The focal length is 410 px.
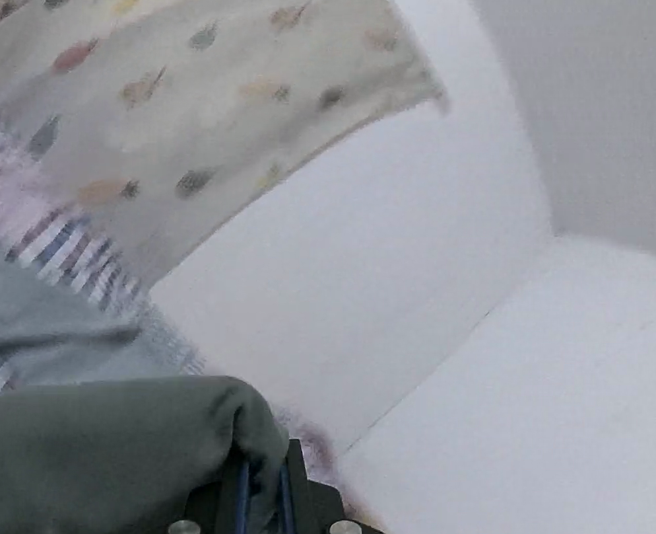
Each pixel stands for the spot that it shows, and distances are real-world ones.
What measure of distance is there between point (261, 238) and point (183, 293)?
1.018 ft

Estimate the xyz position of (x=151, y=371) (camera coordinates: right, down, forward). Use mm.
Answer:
(-340, 195, 711)

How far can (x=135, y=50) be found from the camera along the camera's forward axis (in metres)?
1.03

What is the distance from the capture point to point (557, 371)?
4.920 feet

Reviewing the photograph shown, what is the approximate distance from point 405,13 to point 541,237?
4.649 ft

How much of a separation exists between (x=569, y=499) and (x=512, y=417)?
436 mm

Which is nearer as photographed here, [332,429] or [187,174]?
[187,174]

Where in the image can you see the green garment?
(57,470)

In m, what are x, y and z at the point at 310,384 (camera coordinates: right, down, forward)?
(-0.063, 0.446, 1.508)

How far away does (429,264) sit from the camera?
5.680ft

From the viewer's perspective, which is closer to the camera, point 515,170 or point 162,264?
point 162,264

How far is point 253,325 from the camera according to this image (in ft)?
4.45

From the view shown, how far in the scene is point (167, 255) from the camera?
117.9 centimetres

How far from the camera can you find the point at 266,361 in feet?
4.58

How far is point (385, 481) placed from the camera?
143.5 centimetres

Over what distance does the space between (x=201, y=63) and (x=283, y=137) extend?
0.37 m

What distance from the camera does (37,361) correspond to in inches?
21.98

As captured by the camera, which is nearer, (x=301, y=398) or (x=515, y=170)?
(x=301, y=398)
